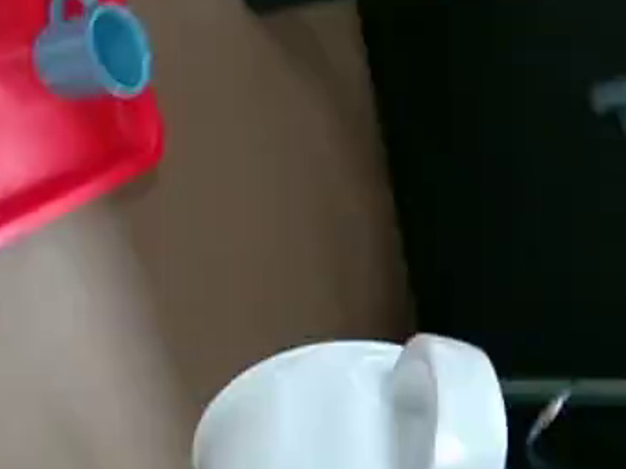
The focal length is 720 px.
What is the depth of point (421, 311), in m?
1.573
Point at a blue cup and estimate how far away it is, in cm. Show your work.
Pixel: (91, 54)
Endpoints: (36, 42), (148, 42)
Apparent size = 148 - 36 = 112 px
True size ~ 9.3 cm
Distance = focal length * true size / apparent size = 720 * 9.3 / 112 = 59.8 cm
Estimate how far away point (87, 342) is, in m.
0.657
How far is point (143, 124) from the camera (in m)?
0.719
